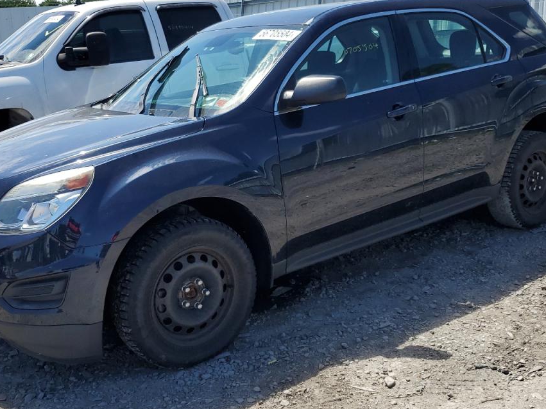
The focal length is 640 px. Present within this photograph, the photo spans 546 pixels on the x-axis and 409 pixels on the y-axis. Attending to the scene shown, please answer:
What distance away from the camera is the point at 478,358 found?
3473 mm

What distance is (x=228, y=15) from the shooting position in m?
7.74

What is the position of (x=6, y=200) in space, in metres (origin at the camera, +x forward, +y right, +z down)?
(3.19, -1.35, -0.02)

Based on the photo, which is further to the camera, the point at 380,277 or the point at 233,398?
the point at 380,277

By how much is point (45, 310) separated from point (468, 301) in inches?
102

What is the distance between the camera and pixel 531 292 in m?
4.23

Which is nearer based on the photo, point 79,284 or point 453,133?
point 79,284

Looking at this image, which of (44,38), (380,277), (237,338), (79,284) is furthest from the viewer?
(44,38)

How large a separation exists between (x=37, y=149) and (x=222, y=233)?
114 centimetres

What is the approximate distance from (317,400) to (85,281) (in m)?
1.27

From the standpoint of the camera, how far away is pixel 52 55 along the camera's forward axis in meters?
6.48

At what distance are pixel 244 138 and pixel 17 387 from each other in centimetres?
183

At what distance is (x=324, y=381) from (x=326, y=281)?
1.29 meters

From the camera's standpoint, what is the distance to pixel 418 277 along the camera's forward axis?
4.55 metres

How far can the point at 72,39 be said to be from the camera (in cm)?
666

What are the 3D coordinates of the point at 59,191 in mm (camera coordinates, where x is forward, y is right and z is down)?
(3134, -1060, -65)

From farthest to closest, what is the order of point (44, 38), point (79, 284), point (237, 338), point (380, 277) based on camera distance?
1. point (44, 38)
2. point (380, 277)
3. point (237, 338)
4. point (79, 284)

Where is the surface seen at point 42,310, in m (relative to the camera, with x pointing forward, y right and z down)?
(3.11, -1.13, 0.52)

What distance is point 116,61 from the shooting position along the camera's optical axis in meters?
6.91

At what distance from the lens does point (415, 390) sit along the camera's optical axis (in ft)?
10.5

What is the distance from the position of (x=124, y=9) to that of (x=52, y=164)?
13.9 feet

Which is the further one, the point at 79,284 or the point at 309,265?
the point at 309,265

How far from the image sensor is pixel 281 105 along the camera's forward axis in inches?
146
